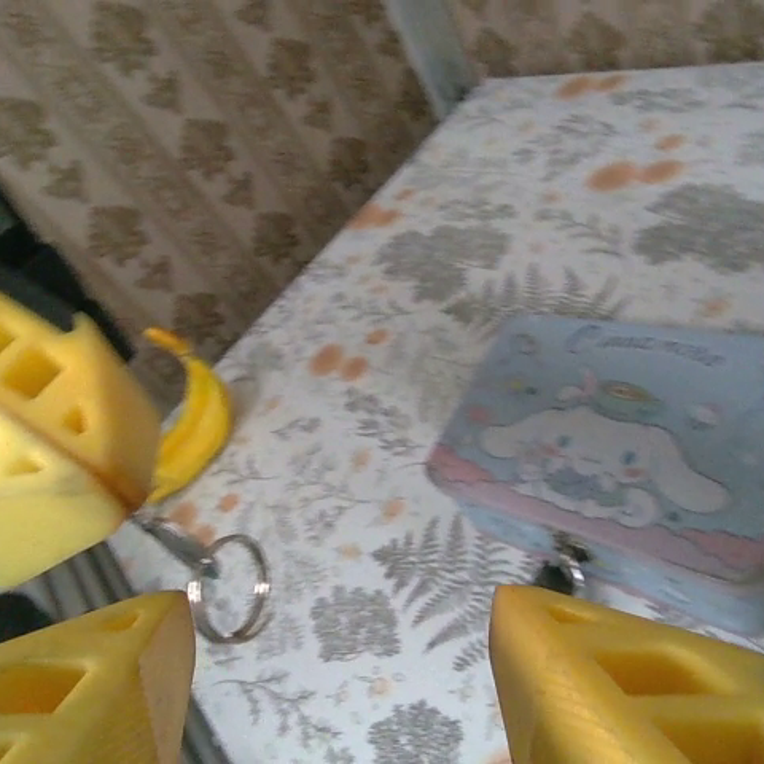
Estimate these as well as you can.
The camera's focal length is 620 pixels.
> how far in front of the tool tip is the blue tin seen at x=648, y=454, along the approach
[cm]
18.7
> left/right distance from the fingertips to the blue tin
[cm]
right 15.3
